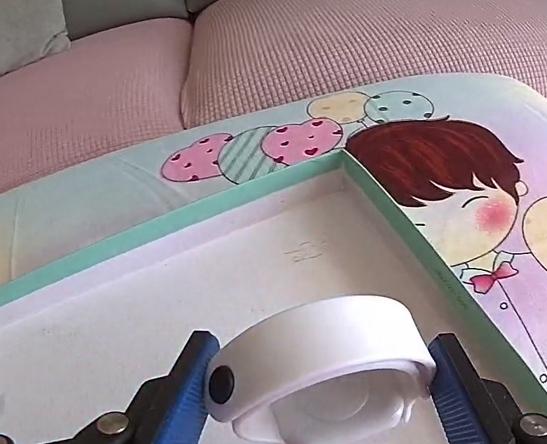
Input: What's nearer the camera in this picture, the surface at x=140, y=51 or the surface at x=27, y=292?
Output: surface at x=27, y=292
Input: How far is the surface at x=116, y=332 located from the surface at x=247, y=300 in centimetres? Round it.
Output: 8
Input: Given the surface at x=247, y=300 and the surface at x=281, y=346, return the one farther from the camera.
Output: surface at x=247, y=300
